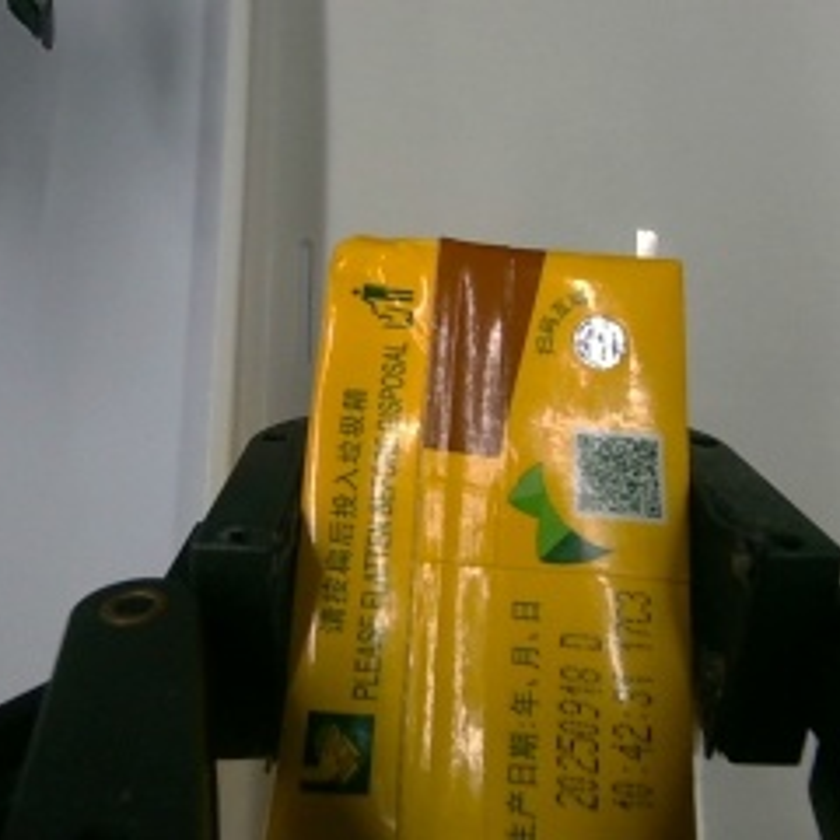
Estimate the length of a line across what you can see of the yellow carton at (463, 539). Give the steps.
True size ≈ 4.1 cm
Opposite edges: (306, 539), (687, 539)
Apparent size = 687 − 306 = 381 px
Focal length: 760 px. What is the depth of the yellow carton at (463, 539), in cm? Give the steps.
Depth = focal length × true size ÷ apparent size = 760 × 4.1 ÷ 381 = 8.2 cm
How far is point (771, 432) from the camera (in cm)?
18.8
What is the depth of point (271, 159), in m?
0.19
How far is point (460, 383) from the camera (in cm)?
8.6
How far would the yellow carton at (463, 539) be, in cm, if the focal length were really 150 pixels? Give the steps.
Depth = focal length × true size ÷ apparent size = 150 × 4.1 ÷ 381 = 1.6 cm
